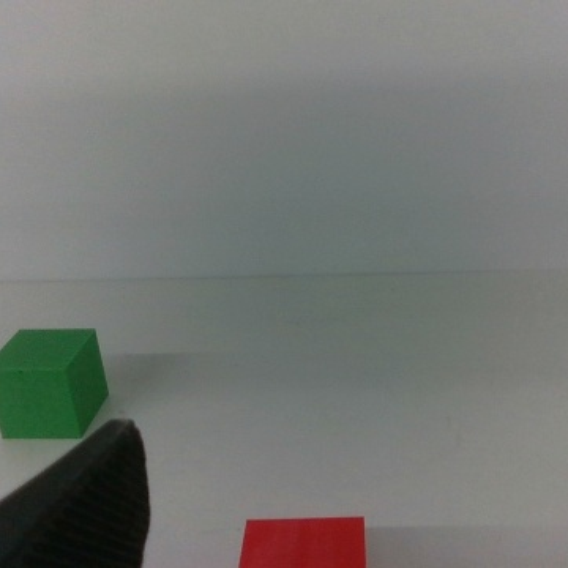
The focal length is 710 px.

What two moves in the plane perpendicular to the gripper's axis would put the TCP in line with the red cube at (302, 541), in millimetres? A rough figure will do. left by 17 / down by 129
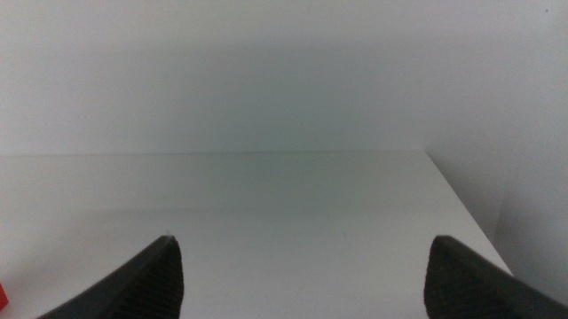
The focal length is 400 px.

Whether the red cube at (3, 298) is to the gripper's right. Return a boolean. False
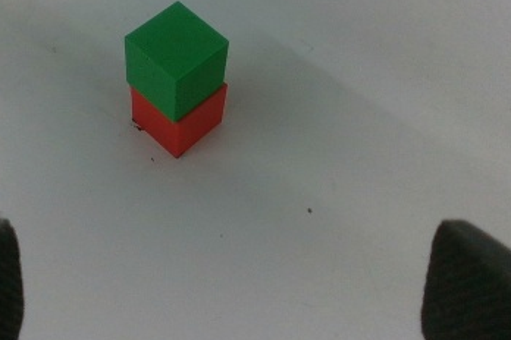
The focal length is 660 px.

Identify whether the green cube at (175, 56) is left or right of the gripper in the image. left
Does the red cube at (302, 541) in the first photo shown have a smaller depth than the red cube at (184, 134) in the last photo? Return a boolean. True
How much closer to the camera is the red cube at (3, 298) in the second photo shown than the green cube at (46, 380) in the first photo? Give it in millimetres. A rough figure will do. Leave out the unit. 82
